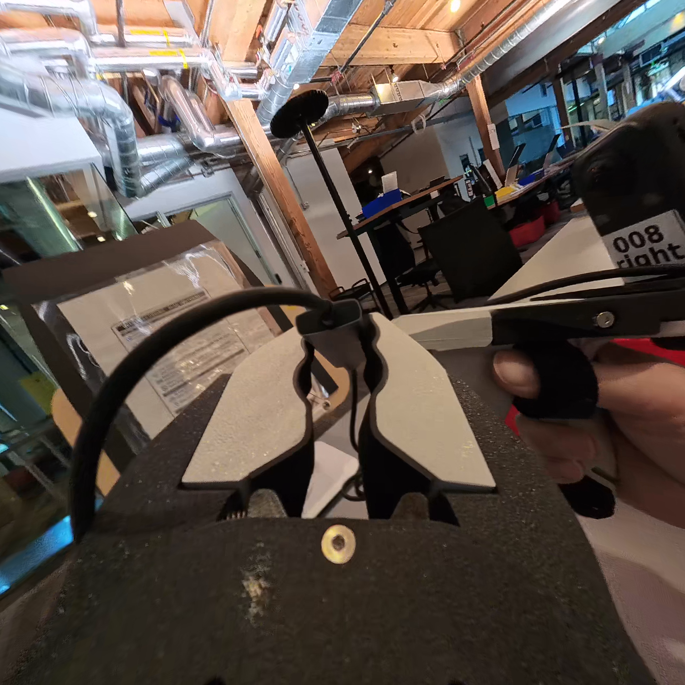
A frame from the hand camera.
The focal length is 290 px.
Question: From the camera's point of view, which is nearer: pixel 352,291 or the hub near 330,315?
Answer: the hub near 330,315

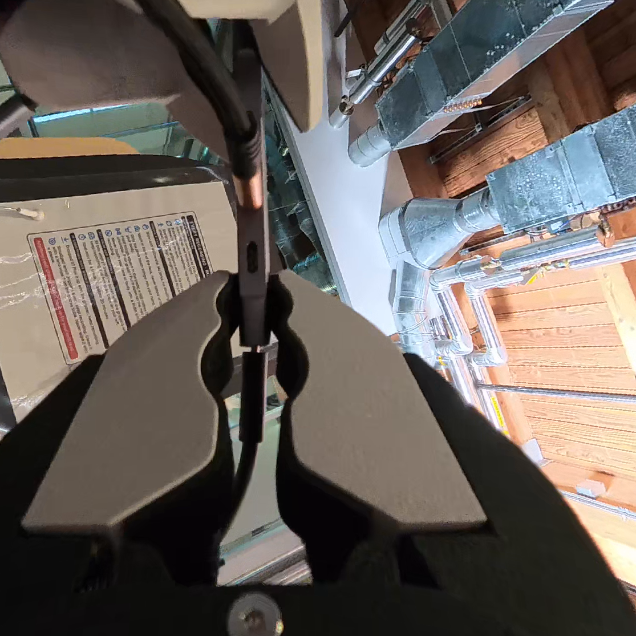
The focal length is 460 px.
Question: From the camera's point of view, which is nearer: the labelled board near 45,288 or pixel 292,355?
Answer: pixel 292,355

